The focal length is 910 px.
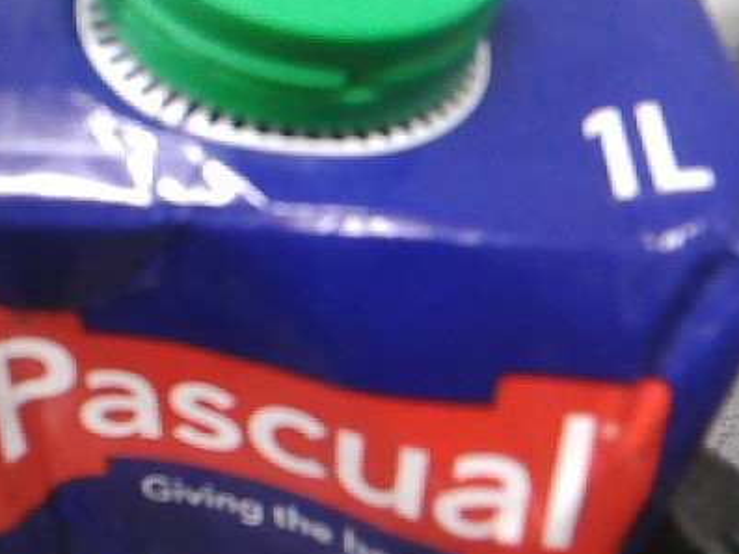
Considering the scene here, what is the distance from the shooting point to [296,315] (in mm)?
59

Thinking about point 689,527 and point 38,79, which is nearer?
point 38,79

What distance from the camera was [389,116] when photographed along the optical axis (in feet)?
0.190

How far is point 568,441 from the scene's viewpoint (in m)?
0.066

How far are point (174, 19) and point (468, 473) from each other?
38 millimetres

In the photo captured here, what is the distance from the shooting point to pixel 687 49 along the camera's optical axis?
0.066m

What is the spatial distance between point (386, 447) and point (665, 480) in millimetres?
20

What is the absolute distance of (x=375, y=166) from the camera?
5.7 centimetres

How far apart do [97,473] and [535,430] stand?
0.034 m

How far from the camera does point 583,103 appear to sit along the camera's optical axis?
2.43 inches

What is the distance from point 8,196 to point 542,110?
0.114 ft

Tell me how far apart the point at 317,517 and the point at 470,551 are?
0.040 feet

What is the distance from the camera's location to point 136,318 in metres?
0.061

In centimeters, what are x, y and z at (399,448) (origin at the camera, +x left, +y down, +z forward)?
(-0.2, 1.2, 6.7)

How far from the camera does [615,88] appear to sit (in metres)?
0.063

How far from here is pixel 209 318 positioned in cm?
6.0

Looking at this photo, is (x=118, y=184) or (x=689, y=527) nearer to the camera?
(x=118, y=184)

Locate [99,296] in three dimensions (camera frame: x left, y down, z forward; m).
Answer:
(0.018, 0.001, 0.059)

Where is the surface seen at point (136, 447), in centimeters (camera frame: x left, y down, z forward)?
(1.8, 1.3, 7.0)
